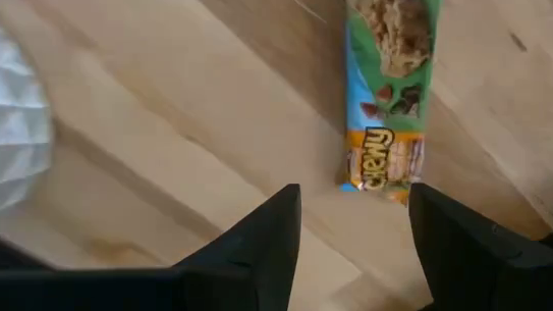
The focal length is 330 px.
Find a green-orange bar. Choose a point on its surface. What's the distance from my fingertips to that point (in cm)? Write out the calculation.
Where the fingertips would meet: pixel (356, 196), depth ≈ 10.9 cm
Green-orange bar: pixel (389, 76), depth ≈ 13.1 cm
Ahead = object depth - fingertip depth = 13.1 - 10.9 = 2.2 cm
Right of the fingertips ≈ 1.5 cm
Down from the fingertips ≈ -4.3 cm
Distance = sqrt(ahead^2 + right^2 + down^2) = sqrt(2.2^2 + 1.5^2 + (-4.3)^2) = 5.1 cm
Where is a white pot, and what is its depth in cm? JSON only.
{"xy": [13, 130], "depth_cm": 12.9}
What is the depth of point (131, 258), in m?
0.19
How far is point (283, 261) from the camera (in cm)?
8.1
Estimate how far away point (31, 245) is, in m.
0.19
